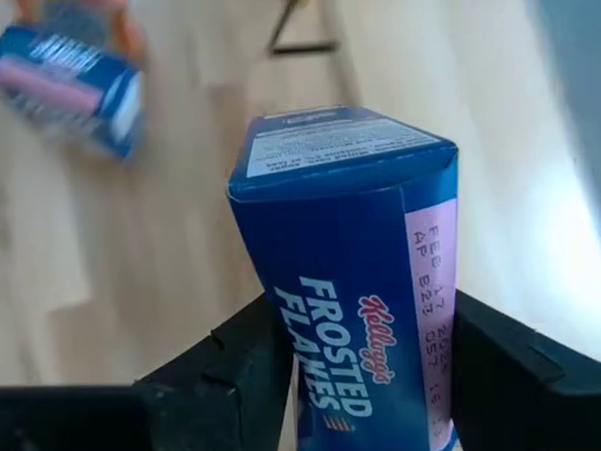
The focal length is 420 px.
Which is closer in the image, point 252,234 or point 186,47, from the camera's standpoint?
point 252,234

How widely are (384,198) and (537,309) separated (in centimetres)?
30.4

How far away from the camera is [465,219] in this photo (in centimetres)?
30.3

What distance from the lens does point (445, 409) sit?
87mm

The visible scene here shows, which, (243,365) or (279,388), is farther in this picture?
(279,388)

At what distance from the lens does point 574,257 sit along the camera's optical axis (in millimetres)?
328

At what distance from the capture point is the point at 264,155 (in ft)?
0.278

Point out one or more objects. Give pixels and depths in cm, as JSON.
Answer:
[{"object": "blue cereal box", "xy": [350, 238], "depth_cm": 6.9}]

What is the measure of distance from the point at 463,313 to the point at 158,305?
1.096 ft

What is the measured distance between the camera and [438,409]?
3.39 inches

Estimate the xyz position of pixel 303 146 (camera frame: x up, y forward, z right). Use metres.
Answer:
(0.016, 0.086, 0.001)

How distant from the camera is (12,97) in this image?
273 millimetres

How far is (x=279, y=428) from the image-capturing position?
0.086 meters

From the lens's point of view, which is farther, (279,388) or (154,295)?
(154,295)

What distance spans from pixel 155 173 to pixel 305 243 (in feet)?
1.139

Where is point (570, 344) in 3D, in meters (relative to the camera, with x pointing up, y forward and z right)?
(-0.093, 0.314, 0.212)

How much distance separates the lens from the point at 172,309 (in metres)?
0.375

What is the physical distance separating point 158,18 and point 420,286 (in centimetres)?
42.6
